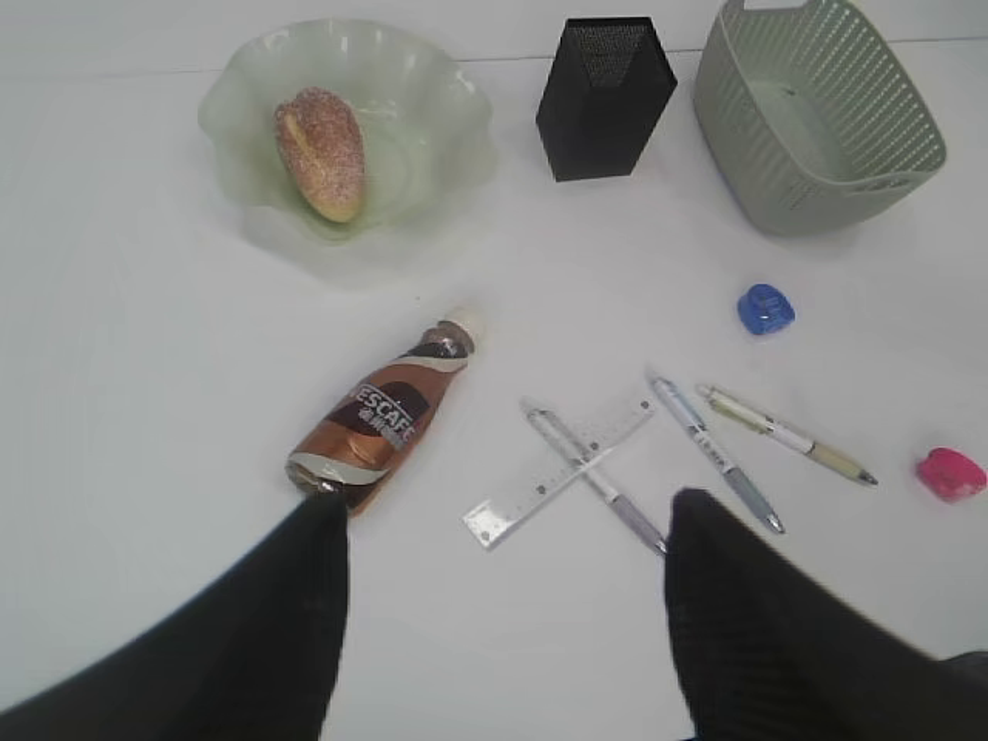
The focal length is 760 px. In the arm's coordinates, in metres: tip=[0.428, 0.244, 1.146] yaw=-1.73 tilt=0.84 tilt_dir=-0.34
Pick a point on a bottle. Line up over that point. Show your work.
Bottle: at (365, 439)
Where the gripper would land: (376, 671)
Error right in the picture ~ -0.020 m
Error up in the picture ~ 0.126 m
Picture right, in the arm's axes = (cos(yaw), sin(yaw)) = (cos(-1.73), sin(-1.73)) = (-0.159, -0.987)
Picture up, in the arm's axes = (-sin(yaw), cos(yaw)) = (0.987, -0.159)
Move = error right * picture right + error up * picture up = -0.020 * (-0.159, -0.987) + 0.126 * (0.987, -0.159) = (0.128, 0.000) m
New position = tip + move = (0.428, 0.244) + (0.128, 0.000) = (0.556, 0.244) m
Length of the move = sqrt(0.128**2 + 0.000**2) = 0.128 m
Lined up already (within 0.02 m)? 0.128 >= 0.02, so no
